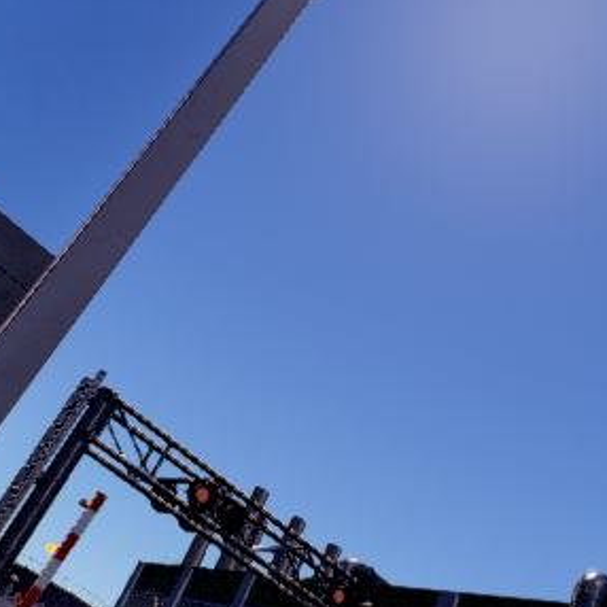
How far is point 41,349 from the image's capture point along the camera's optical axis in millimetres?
2259

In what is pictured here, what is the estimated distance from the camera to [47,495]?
38.5ft

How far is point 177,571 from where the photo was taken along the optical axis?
49574 mm

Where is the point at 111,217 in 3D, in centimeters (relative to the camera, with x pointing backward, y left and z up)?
(-258, 74, 32)

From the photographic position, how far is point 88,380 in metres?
13.5

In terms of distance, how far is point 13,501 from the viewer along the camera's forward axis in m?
11.2

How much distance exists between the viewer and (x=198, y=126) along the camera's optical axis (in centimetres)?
298

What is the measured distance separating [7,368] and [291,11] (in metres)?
2.35

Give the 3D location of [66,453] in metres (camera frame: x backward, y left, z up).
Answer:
(-12.22, 4.49, -2.85)

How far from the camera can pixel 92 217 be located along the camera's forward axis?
2532mm

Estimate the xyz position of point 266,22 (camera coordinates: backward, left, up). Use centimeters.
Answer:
(-342, 20, 134)

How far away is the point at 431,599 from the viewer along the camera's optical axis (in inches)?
1251

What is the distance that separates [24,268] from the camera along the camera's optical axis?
1376 centimetres
